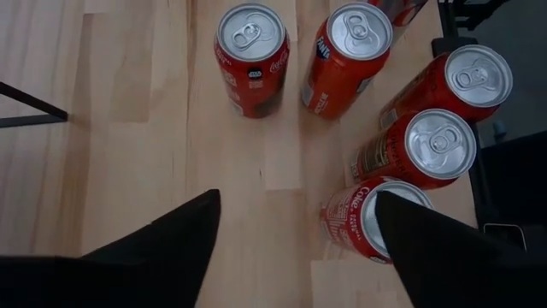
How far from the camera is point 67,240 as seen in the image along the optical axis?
299 mm

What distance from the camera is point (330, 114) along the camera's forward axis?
31.8 centimetres

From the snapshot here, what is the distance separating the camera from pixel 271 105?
0.987 feet

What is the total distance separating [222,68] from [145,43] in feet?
0.595

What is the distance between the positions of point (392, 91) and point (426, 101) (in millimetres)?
115

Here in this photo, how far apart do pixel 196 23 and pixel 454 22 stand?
1.140ft

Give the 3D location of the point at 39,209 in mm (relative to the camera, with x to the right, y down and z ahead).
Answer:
(-263, 59, 305)

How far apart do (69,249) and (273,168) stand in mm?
240

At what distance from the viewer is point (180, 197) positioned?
0.313m

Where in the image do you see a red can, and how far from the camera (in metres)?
(363, 224), 0.193 metres

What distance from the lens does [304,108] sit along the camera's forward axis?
0.339 metres

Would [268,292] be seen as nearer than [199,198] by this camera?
No

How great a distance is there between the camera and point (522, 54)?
4.056 feet

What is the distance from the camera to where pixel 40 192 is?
1.015 ft

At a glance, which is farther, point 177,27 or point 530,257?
point 177,27

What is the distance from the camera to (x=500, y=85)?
0.220 metres

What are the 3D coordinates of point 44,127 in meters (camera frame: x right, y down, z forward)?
(-0.275, -0.035, 0.325)

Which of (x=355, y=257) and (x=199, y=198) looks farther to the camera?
(x=355, y=257)
